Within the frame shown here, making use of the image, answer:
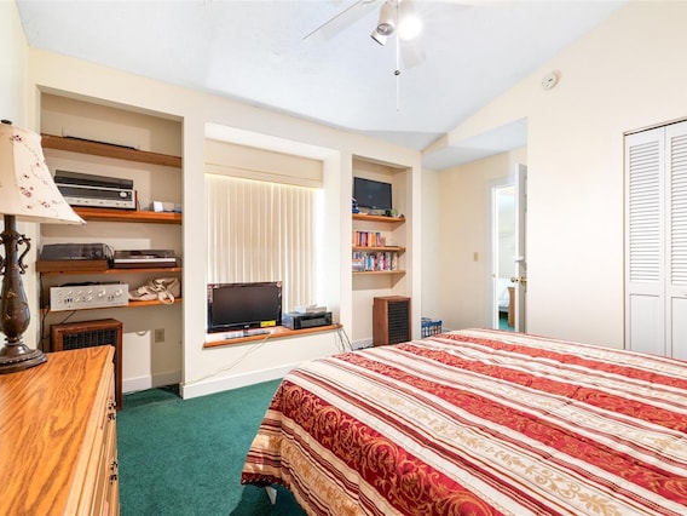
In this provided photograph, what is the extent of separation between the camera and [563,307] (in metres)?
3.03

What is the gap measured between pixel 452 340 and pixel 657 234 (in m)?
1.90

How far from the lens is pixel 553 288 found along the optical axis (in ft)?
10.2

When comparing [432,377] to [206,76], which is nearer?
[432,377]

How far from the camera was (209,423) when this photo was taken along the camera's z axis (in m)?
2.44

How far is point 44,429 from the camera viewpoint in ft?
2.32

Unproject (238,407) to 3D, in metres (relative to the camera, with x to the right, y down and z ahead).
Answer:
(-0.79, 1.14, 2.70)

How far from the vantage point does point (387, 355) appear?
1.72 metres

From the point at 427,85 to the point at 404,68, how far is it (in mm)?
384

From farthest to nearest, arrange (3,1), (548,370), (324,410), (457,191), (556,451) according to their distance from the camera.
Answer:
(457,191)
(3,1)
(548,370)
(324,410)
(556,451)

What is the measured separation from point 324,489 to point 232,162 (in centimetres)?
301

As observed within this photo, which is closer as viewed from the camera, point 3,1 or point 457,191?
point 3,1

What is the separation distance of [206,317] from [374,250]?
2045mm

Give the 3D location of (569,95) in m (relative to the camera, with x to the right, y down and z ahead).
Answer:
(1.97, -1.42, 2.96)

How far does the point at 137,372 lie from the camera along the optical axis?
2994 millimetres

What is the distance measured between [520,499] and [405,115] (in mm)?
3538

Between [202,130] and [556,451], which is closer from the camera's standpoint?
[556,451]

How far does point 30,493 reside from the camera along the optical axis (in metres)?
0.51

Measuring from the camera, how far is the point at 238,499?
167 centimetres

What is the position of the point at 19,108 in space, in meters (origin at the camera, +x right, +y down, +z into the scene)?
(-1.95, -0.90, 2.19)

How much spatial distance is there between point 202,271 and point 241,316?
59 centimetres

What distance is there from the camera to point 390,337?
13.4 feet

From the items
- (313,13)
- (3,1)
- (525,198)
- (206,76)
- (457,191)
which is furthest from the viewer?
(457,191)
